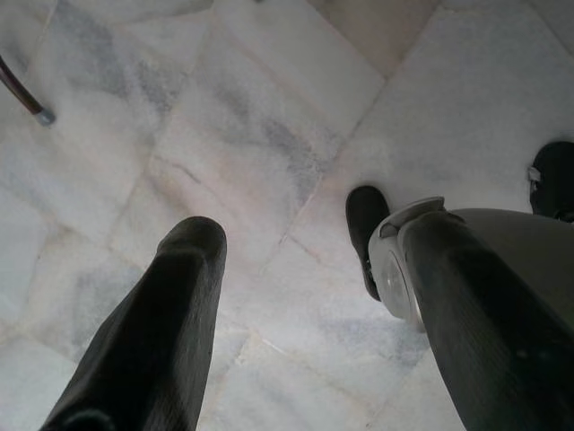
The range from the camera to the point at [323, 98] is 581 mm.
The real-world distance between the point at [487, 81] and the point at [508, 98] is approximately 40 mm.
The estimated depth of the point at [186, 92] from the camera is 603 mm.
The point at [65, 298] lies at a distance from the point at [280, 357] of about 418 mm.
